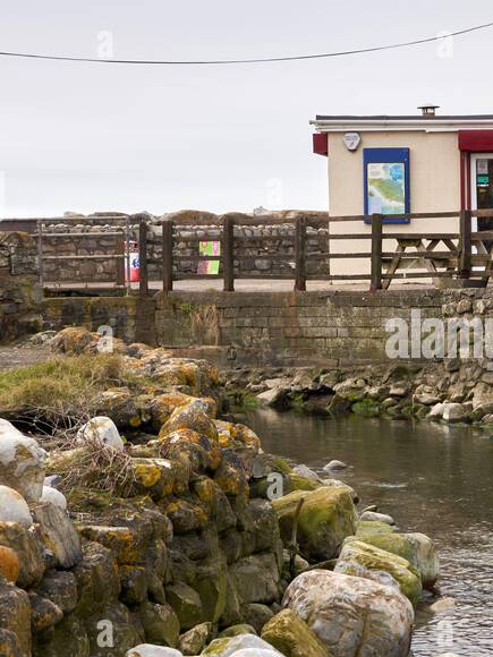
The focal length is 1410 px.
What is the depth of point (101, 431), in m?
7.18
